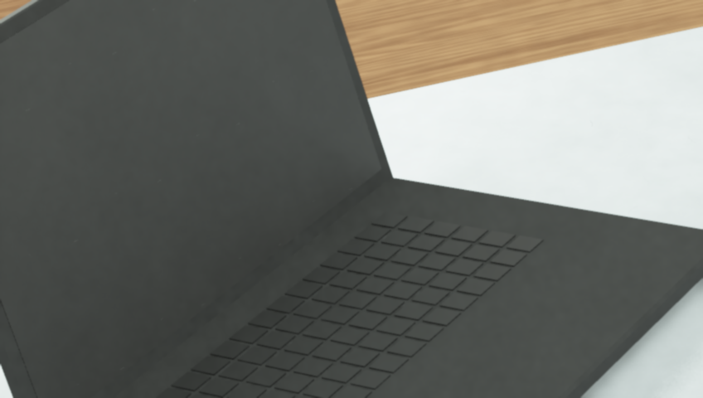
Operator: Find the depth of the laptop located at [278, 226].
[a] 5.9 ft
[b] 15.4 ft
[c] 9.5 ft
Robot: [a] 5.9 ft
Operator: Estimate the distance from the camera to the spot at pixel [360, 342].
[a] 2.9 ft
[b] 5.6 ft
Robot: [b] 5.6 ft
Operator: depth check: the spot at pixel [414, 7] beyond the spot at pixel [574, 309]?
[a] Yes
[b] No
Robot: [a] Yes
Operator: Are the camera and the spot at pixel [273, 316] less than 4 ft apart?
[a] Yes
[b] No
Robot: [b] No
Operator: 10 ft — is the spot at pixel [171, 40] closer than that to the camera?
[a] No
[b] Yes
Robot: [b] Yes
Operator: Range to the spot at pixel [152, 266]?
[a] 5.6 ft
[b] 12.2 ft
[c] 26.3 ft
Robot: [a] 5.6 ft
Operator: Not the pixel distance, the real one: how far is the laptop located at [278, 226] from the spot at pixel [152, 266]?
[a] 0.4 ft
[b] 0.3 ft
[c] 0.5 ft
Robot: [a] 0.4 ft
Operator: I need to know if the spot at pixel [26, 172] is closer than 10 ft to the camera.
[a] No
[b] Yes
Robot: [b] Yes
